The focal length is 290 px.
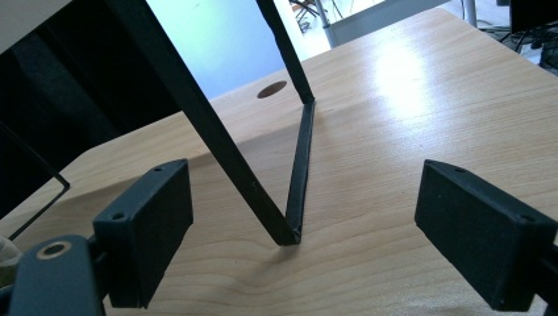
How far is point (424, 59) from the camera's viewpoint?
0.291 m

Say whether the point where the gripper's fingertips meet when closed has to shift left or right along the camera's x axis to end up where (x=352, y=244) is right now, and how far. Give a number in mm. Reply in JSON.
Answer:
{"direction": "right", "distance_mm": 31}

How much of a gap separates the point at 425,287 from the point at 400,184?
2.60 inches

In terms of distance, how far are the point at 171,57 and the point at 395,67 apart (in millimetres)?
264

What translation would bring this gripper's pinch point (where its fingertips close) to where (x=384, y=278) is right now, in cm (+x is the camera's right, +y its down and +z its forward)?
(4.1, 4.9, 1.9)

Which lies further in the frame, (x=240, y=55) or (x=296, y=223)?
(x=240, y=55)

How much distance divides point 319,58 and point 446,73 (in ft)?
0.763

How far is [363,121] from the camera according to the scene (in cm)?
24.8

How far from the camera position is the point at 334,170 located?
0.212m

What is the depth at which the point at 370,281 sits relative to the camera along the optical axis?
13.4cm

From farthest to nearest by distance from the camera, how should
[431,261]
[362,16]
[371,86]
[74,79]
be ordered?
[362,16] → [74,79] → [371,86] → [431,261]

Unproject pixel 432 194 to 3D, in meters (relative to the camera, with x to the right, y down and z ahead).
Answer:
(0.048, 0.012, 0.090)

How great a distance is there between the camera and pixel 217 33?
1.708m

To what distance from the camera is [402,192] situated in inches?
6.59

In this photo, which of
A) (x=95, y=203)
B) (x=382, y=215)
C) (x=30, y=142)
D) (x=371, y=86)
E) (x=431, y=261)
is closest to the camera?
(x=431, y=261)

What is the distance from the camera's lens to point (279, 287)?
153mm

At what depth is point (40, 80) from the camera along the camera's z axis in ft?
4.414

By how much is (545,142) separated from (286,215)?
0.150 metres

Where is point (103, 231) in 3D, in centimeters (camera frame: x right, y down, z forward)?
(-3.9, 1.7, 6.4)

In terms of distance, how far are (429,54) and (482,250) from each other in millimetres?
282

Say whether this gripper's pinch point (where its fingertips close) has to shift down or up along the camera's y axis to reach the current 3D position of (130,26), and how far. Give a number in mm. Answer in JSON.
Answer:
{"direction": "up", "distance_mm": 55}

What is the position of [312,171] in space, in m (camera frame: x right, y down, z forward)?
(0.027, 0.011, 0.223)

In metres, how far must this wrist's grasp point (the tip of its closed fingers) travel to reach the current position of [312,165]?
0.119

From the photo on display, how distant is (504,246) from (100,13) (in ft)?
5.742

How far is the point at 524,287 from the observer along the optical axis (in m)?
0.063

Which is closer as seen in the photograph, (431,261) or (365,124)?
(431,261)

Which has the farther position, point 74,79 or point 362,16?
point 362,16
